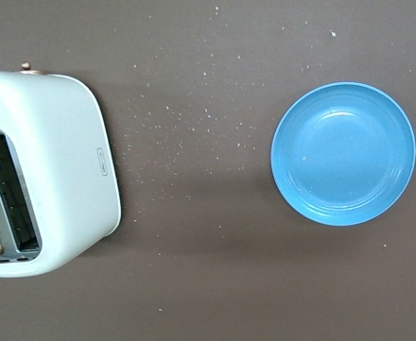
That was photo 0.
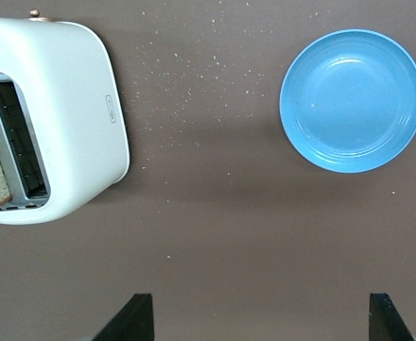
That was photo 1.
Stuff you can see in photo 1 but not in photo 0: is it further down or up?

Down.

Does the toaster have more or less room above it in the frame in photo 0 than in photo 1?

More.

